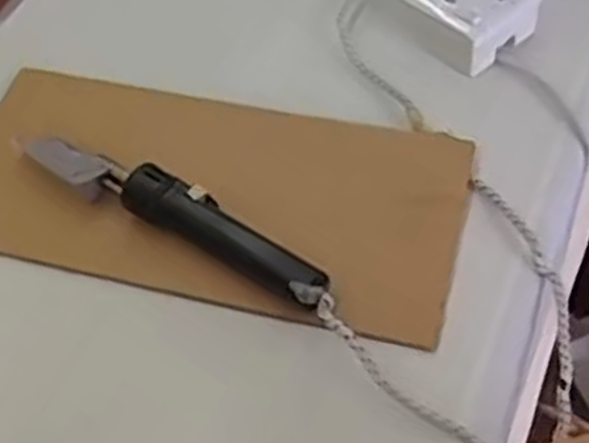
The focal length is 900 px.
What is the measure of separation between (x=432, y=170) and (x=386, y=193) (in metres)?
0.04

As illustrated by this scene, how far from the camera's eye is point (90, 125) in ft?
2.48

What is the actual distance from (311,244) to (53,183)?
20.2 cm

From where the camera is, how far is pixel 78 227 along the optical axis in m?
0.65

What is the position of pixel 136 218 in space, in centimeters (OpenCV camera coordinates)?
(-11.5, -0.2, 65.1)

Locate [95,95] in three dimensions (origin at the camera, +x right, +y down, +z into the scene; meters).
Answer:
(-0.171, -0.108, 0.772)

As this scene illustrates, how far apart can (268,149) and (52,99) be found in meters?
0.21

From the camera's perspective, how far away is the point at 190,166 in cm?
71.8

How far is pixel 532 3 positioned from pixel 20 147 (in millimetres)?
444

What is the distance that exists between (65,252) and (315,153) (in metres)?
0.20

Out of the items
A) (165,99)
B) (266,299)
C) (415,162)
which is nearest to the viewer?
(266,299)

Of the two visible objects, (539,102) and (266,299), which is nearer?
(266,299)

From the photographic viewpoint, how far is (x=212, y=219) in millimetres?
637

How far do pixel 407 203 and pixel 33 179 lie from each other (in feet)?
0.93

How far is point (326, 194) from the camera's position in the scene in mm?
690

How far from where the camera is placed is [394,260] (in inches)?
27.13

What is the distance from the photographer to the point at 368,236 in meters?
0.69

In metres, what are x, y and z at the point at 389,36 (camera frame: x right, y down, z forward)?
(0.082, -0.161, 0.784)

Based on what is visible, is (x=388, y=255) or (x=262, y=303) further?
(x=388, y=255)

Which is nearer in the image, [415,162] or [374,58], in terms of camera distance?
[415,162]

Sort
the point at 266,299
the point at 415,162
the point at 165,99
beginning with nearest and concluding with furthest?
the point at 266,299, the point at 415,162, the point at 165,99

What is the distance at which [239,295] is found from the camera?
24.55 inches

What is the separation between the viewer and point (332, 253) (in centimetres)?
70.2
